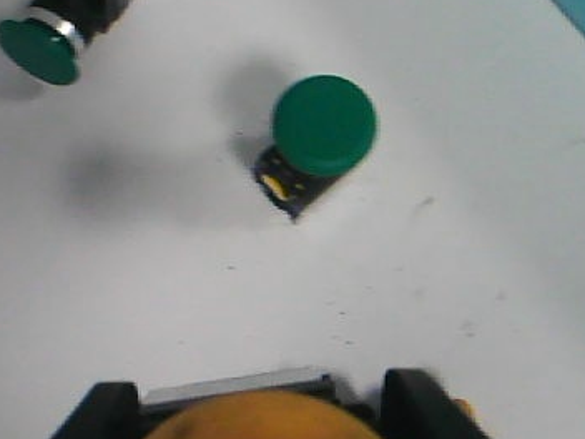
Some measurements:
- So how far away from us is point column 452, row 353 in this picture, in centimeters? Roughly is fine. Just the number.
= 35
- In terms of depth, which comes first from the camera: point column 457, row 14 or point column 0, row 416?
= point column 0, row 416
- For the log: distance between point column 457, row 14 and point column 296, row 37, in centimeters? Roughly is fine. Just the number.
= 8
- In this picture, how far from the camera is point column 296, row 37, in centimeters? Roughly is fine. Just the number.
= 37
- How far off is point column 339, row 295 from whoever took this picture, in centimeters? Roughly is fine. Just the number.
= 35
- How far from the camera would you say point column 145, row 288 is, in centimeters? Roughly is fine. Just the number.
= 34
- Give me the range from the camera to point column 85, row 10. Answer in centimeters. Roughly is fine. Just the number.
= 33
